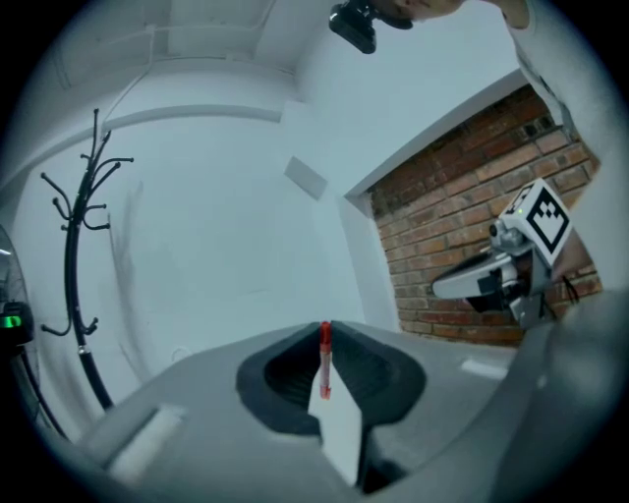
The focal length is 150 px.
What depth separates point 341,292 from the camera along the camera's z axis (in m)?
0.669

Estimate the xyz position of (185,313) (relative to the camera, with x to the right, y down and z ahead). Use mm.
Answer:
(-481, 232, 404)

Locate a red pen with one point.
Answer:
[323,360]

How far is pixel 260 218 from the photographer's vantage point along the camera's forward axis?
612mm

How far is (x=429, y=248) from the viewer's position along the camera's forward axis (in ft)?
1.588

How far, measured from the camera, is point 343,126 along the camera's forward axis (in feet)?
1.842

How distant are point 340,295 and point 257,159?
0.804 metres

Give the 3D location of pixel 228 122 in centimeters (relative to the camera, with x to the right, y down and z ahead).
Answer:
(-52.9, -75.0, 62.9)

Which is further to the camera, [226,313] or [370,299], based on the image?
[370,299]

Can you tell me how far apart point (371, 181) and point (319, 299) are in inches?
22.23

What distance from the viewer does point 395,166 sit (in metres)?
0.491

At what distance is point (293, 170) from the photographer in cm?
66.5

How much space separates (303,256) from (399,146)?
56.1 cm

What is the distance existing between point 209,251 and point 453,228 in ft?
2.899

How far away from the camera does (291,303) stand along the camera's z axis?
1.931 feet

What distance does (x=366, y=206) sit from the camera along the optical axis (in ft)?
2.300

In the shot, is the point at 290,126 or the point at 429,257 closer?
the point at 429,257

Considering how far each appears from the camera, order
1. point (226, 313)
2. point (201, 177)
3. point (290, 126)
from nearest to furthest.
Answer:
1. point (226, 313)
2. point (201, 177)
3. point (290, 126)
